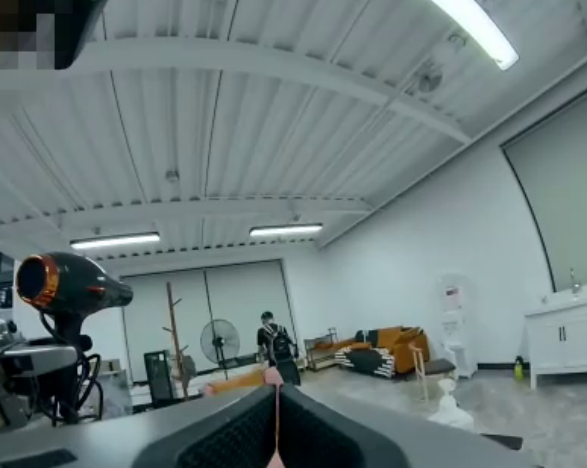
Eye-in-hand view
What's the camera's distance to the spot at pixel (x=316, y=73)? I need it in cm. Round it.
Relative to the camera, the spot at pixel (x=316, y=73) sits at a depth of 150 centimetres.

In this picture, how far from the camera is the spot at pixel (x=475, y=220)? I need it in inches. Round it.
The camera sees the spot at pixel (x=475, y=220) at a depth of 93 inches.

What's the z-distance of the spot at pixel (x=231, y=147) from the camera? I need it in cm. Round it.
Seen from the camera, the spot at pixel (x=231, y=147) lies at a depth of 227 centimetres.

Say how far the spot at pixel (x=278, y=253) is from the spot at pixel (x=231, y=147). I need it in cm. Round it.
The spot at pixel (x=231, y=147) lies at a distance from the spot at pixel (x=278, y=253) of about 218 centimetres.

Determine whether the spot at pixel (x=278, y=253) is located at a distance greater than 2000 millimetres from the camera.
Yep

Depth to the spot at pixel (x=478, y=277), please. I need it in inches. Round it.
The estimated depth of the spot at pixel (x=478, y=277) from the camera is 88 inches.

